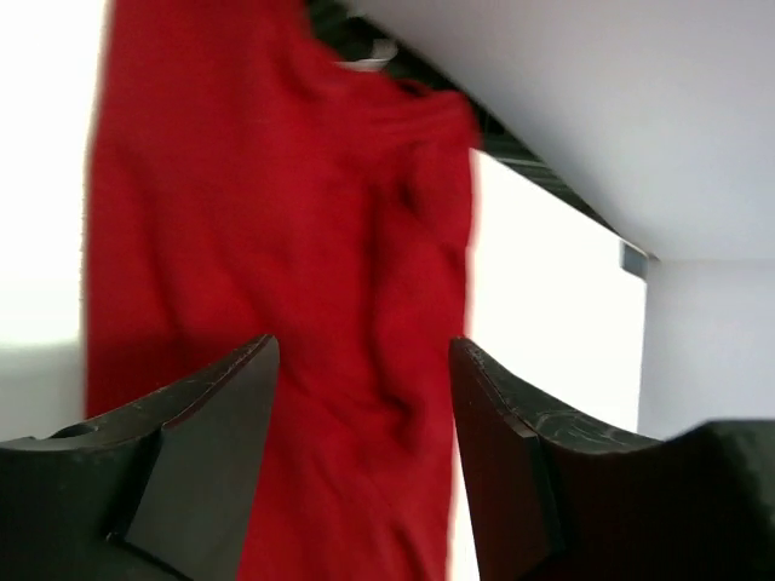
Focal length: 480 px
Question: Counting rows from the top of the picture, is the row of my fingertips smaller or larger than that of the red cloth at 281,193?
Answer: larger

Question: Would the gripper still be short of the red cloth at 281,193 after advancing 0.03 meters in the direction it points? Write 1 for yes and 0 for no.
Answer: 1

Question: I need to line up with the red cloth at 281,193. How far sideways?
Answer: left: 3.6 centimeters

